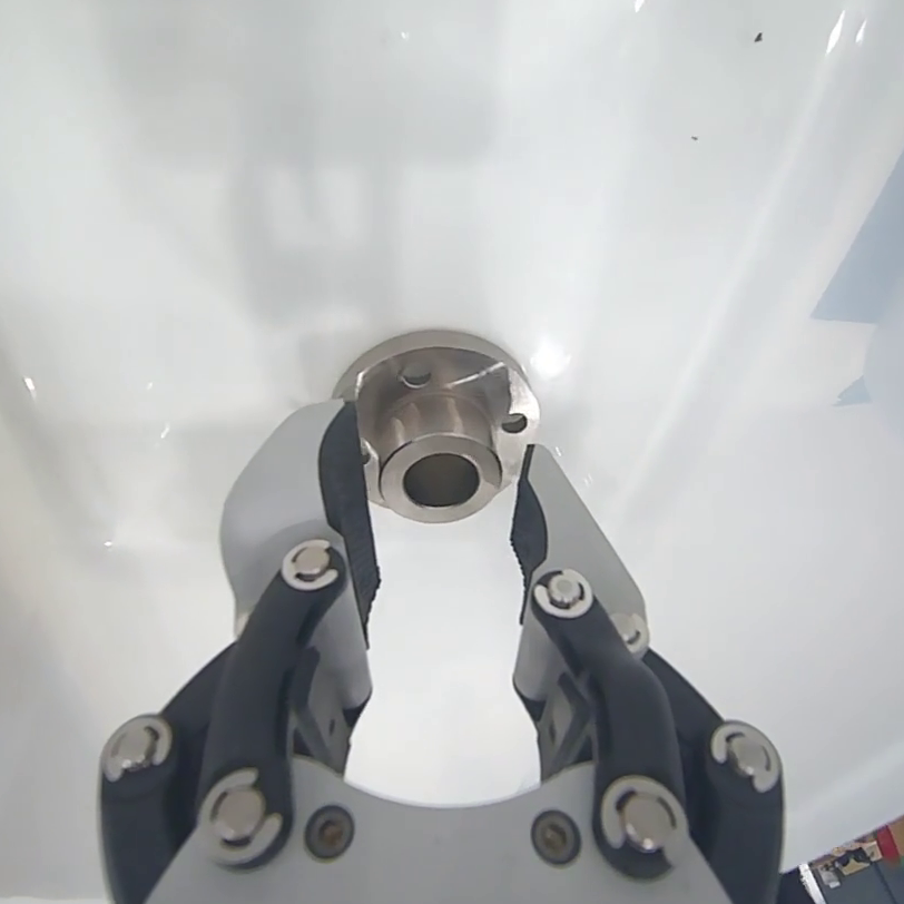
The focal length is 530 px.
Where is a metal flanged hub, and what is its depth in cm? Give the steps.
Position in the image: (438, 416)
Edges: (411, 332), (475, 512)
Size in pixels = sqrt((475 - 411)**2 + (512 - 332)**2) = 191 px
True size ~ 4.8 cm
Depth = focal length * true size / size in pixels = 530 * 4.8 / 191 = 13.3 cm
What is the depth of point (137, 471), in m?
0.145
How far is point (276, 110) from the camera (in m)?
0.095
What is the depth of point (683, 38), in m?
0.093
